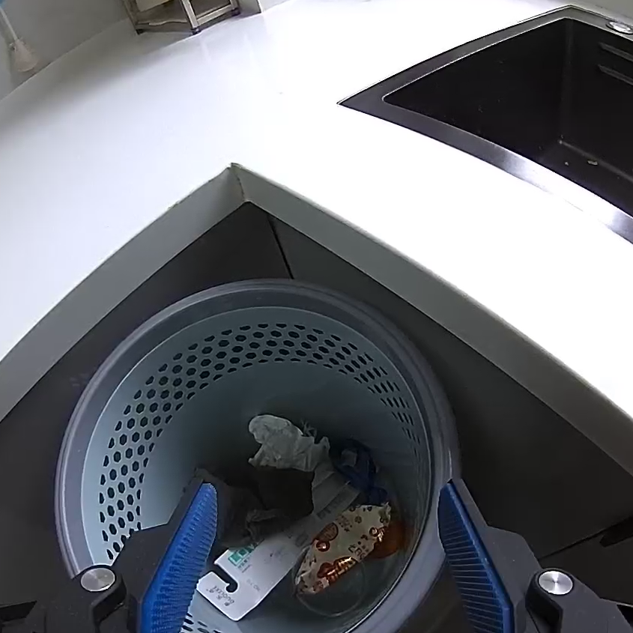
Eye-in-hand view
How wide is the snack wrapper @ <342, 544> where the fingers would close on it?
42 millimetres.
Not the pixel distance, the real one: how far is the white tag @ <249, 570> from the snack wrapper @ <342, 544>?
84 millimetres.
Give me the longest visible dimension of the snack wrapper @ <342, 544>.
107 millimetres.
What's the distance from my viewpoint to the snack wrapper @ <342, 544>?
375 millimetres.
